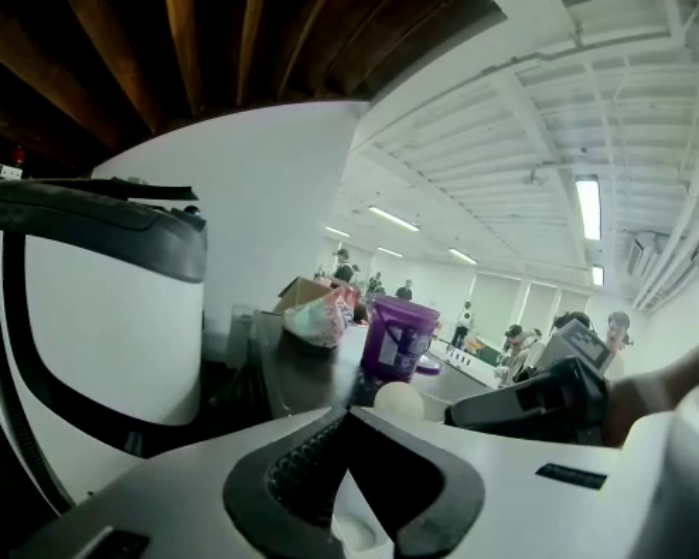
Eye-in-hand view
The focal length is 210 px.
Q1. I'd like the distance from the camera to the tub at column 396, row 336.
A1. around 43.6 cm

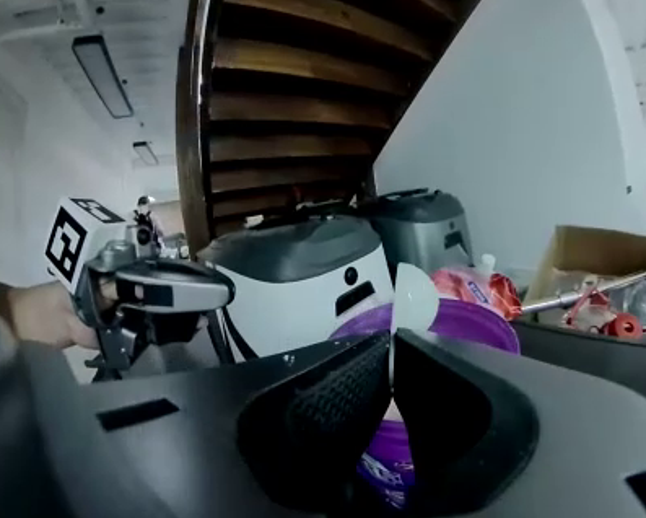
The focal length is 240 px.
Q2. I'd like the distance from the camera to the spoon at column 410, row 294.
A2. around 13.2 cm

